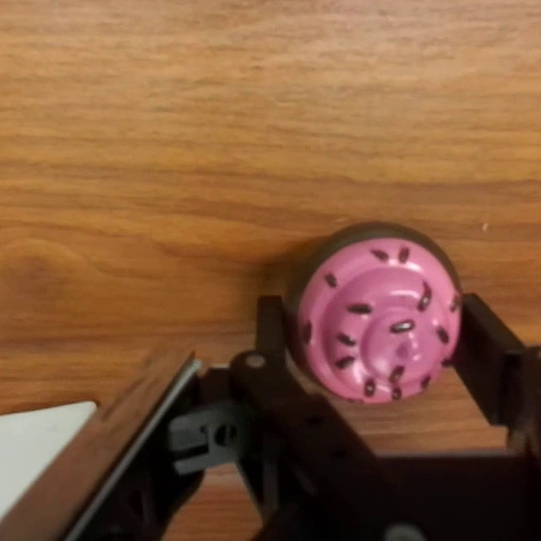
> Would a ruler show the cupcake as wider than 1 inch?
yes
> Please tell me the depth of the cupcake as seen from the camera. Give it in inches.
about 5.6 inches
